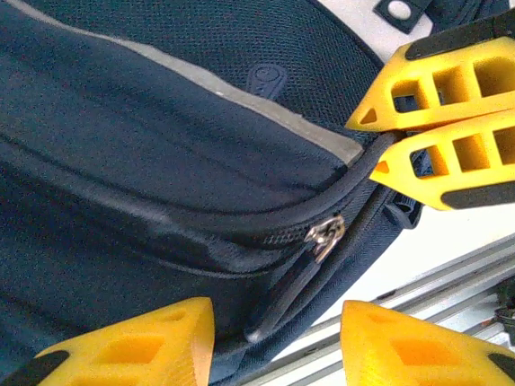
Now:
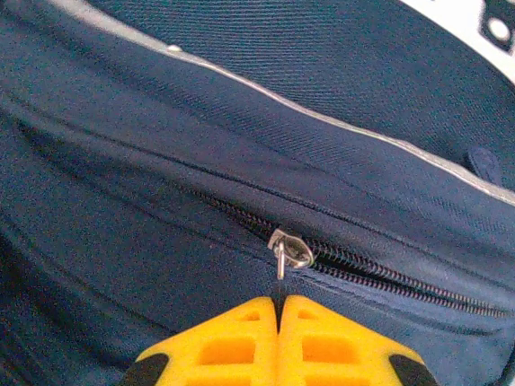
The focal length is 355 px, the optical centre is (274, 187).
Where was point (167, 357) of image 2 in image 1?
on the gripper
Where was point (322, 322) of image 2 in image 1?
on the gripper
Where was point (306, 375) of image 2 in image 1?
on the gripper
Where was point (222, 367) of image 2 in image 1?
on the gripper
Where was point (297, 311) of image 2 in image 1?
on the gripper
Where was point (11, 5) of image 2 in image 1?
out of view
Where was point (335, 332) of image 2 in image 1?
on the gripper
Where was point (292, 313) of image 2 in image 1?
on the gripper
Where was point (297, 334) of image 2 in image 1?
on the gripper
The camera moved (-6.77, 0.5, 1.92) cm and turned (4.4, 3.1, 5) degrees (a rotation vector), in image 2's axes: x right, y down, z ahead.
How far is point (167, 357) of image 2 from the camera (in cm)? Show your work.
Match in image 1: it moves with the camera, so can't triangulate
Depth by eye: about 6.3 cm
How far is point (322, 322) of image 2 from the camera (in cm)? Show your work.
Match in image 1: it moves with the camera, so can't triangulate
Depth by eye: about 7.6 cm
